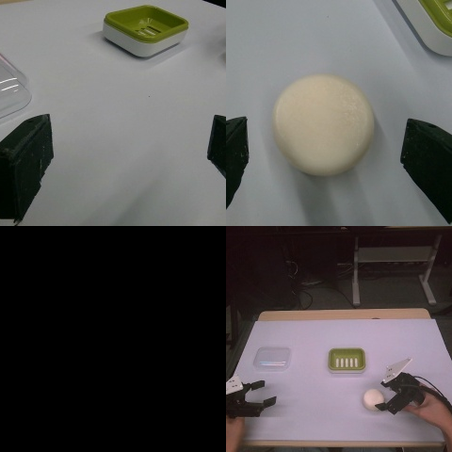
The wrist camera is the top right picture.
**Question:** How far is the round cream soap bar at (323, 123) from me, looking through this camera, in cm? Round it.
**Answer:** 12 cm.

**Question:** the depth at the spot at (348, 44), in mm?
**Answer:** 186 mm.

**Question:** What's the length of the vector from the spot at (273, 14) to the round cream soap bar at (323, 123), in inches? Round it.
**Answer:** 5 in.

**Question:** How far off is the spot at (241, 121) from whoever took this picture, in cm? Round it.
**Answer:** 8 cm.

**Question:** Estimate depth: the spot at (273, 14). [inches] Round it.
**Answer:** 8 in.

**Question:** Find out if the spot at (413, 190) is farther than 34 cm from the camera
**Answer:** No.

